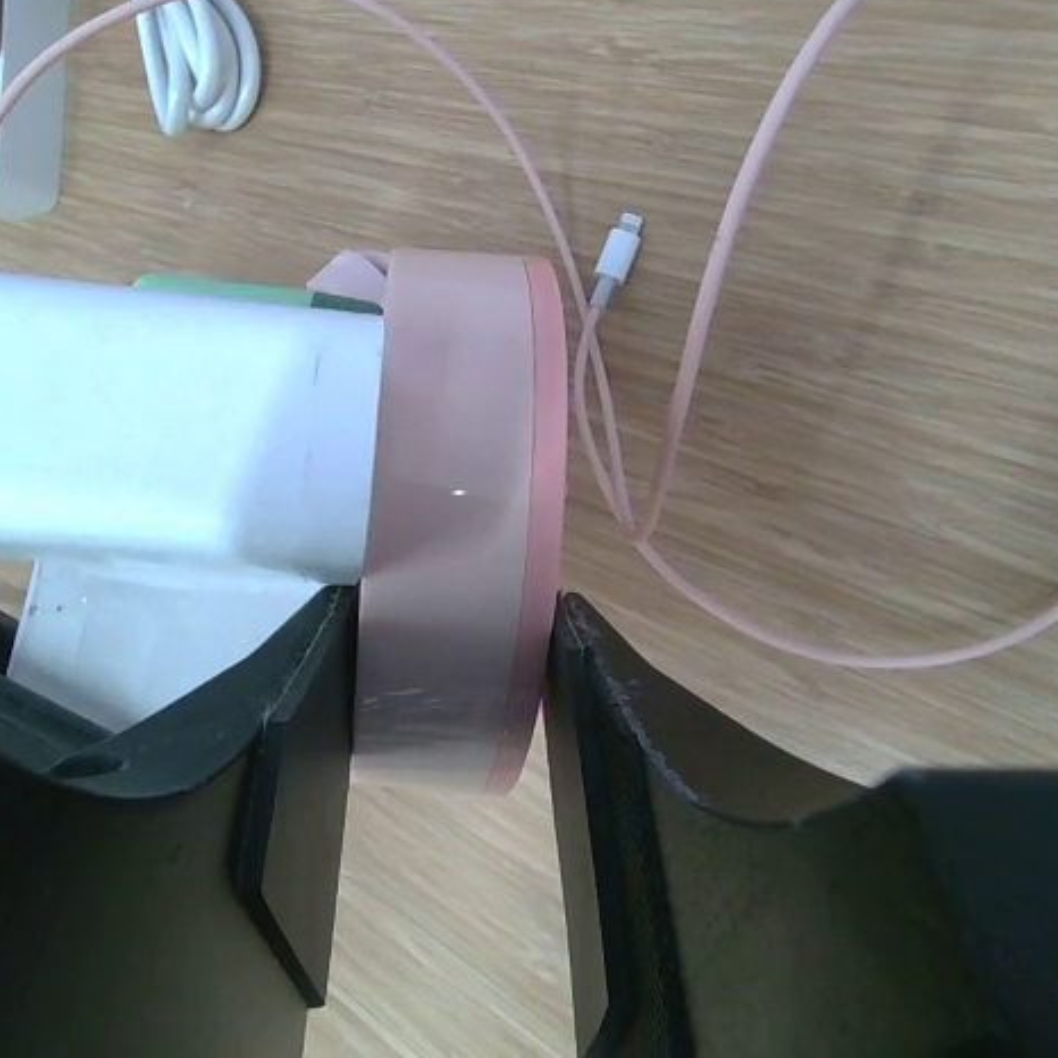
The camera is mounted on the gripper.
The width across the round pink socket at (457,559) works out to 27 millimetres.
The longest visible dimension of the round pink socket at (457,559) is 82 millimetres.
Seen from the camera, the round pink socket at (457,559) lies at a depth of 125 millimetres.
